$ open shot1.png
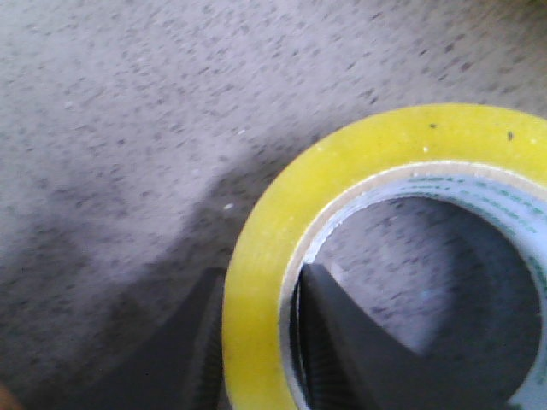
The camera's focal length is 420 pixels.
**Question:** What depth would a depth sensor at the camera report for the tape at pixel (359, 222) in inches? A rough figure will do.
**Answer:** About 5 inches from the camera.

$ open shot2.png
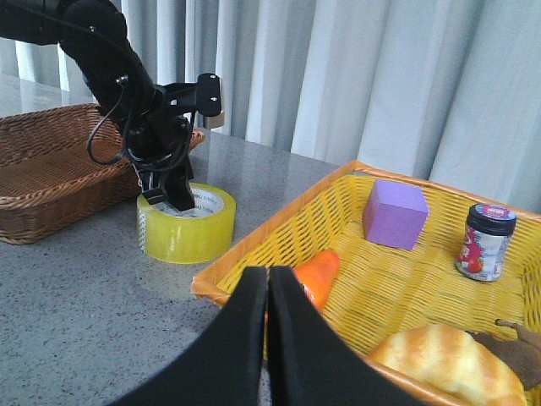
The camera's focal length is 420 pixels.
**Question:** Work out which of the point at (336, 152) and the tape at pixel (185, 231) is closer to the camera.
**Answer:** The tape at pixel (185, 231) is nearer.

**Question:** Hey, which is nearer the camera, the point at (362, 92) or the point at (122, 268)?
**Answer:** The point at (122, 268), by the look of it.

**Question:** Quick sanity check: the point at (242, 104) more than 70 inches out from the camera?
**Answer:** No

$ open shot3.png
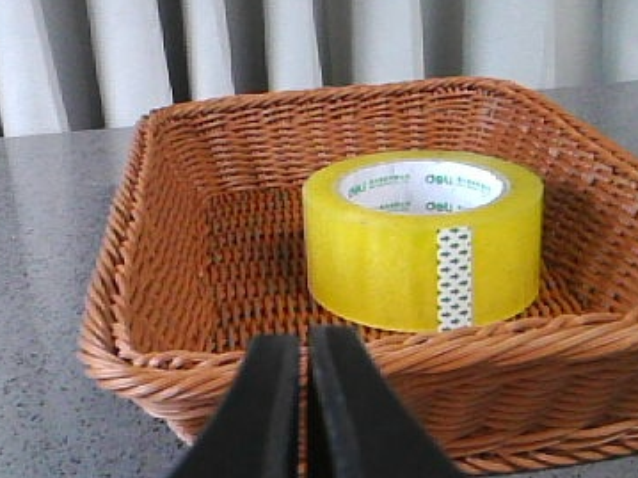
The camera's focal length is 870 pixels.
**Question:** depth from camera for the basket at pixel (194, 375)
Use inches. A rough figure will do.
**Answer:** Estimated at 10 inches.

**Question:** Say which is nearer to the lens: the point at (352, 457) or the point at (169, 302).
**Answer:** The point at (352, 457) is closer to the camera.

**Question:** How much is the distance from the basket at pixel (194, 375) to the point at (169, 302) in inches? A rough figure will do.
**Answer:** The distance is about 4 inches.

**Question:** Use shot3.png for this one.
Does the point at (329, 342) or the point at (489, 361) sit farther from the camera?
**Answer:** The point at (489, 361) is farther.

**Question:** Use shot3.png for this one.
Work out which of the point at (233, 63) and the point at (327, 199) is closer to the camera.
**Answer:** The point at (327, 199).

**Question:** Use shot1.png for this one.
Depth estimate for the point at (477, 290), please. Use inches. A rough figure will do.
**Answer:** 5 inches, roughly.

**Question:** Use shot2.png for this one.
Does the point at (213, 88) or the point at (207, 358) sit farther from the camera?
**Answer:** The point at (213, 88) is further away.

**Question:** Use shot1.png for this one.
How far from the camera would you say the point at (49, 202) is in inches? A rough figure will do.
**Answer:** 7 inches.

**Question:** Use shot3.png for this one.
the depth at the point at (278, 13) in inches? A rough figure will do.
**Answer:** 28 inches from the camera.

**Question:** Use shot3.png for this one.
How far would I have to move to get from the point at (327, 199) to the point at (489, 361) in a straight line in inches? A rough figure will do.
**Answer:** About 6 inches.

